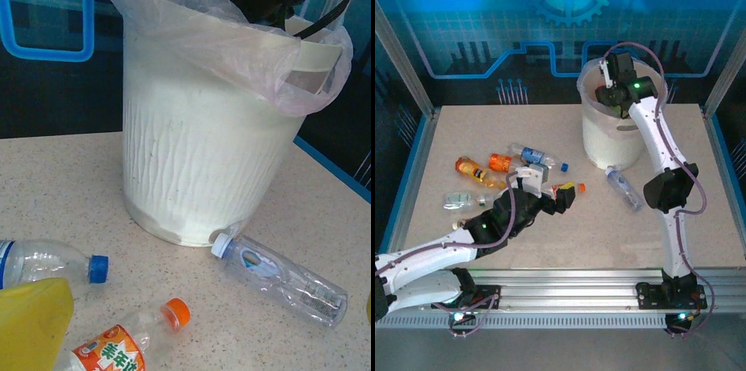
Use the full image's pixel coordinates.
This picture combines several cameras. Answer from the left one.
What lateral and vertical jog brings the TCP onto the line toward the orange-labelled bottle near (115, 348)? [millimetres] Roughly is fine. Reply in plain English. In the plane at right angles to the fingers, the tool must move to align with the orange-labelled bottle near (115, 348) by 88 millimetres left and 166 millimetres down.
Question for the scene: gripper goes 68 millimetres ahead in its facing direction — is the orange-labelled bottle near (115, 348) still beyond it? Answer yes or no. Yes
